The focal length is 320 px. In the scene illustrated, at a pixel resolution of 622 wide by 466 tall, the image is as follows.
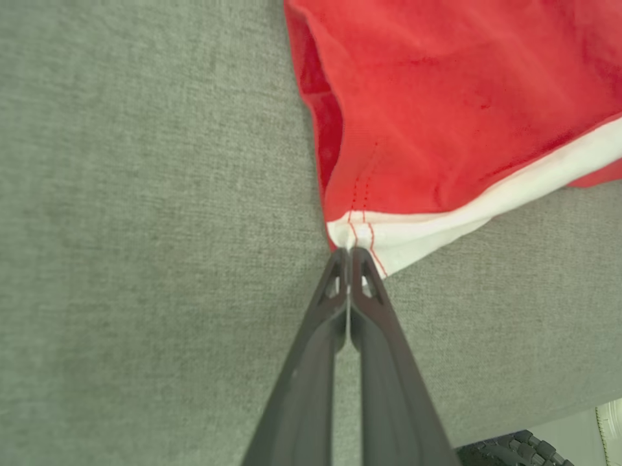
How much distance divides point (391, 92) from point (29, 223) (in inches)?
4.36

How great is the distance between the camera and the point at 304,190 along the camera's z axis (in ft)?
0.327

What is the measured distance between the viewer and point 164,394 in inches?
3.59

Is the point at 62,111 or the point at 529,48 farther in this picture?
the point at 529,48

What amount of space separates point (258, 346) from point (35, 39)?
0.098 meters

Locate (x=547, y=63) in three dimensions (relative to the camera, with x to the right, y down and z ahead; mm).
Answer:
(109, -79, 132)

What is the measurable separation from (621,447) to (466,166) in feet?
2.702

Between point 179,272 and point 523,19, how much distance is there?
170 millimetres

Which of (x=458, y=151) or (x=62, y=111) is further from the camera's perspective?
(x=458, y=151)

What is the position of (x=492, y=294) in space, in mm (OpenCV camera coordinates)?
(75, 26, 126)

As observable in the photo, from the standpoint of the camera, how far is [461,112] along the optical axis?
0.119 metres

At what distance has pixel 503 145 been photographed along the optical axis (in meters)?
0.126

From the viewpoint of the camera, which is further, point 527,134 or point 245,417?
point 527,134

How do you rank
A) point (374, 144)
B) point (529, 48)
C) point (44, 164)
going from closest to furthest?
point (44, 164), point (374, 144), point (529, 48)

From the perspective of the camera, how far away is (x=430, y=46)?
0.110 metres

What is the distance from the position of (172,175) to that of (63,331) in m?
0.047

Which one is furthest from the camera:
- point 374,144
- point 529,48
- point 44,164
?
point 529,48

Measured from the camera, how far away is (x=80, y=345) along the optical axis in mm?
84

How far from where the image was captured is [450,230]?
11.3 centimetres

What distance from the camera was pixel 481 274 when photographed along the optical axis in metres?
0.123

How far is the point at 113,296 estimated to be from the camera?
0.281 feet

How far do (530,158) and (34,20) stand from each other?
17.2 cm

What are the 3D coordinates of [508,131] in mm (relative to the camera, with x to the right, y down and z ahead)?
(84, -43, 126)
